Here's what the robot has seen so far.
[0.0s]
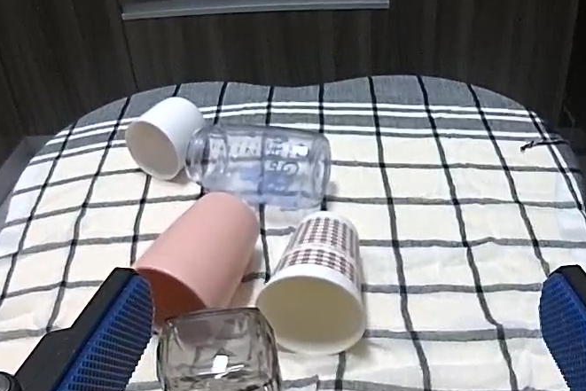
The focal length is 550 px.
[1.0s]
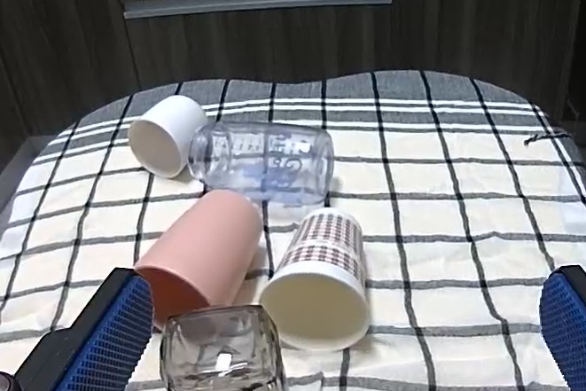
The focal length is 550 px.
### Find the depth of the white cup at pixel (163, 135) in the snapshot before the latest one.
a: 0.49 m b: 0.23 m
a

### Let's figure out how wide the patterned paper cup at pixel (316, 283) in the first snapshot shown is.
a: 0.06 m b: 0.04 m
a

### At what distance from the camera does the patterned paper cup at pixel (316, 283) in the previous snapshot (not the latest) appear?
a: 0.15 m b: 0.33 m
b

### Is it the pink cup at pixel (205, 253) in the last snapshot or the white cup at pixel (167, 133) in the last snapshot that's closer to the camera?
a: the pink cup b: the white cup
a

